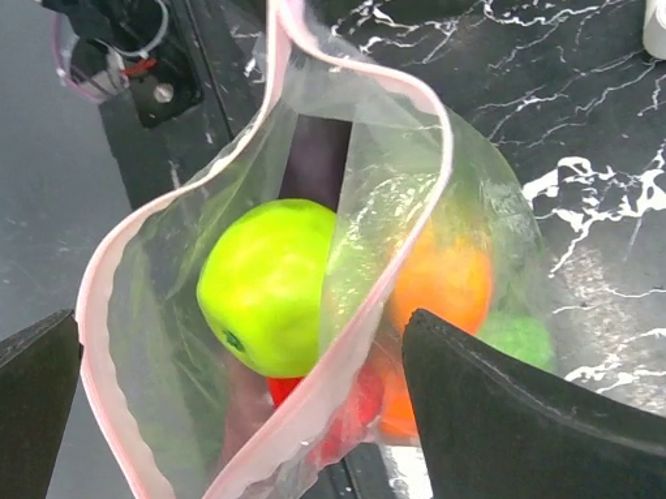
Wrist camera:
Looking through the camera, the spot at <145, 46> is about 51.5 centimetres away.
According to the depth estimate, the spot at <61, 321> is 12.6 centimetres from the camera.
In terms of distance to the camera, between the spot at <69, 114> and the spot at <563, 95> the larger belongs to the spot at <69, 114>.
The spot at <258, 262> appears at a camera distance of 21.8 centimetres.
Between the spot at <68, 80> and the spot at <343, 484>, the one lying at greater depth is the spot at <68, 80>.
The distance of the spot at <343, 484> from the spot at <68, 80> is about 48.3 centimetres.
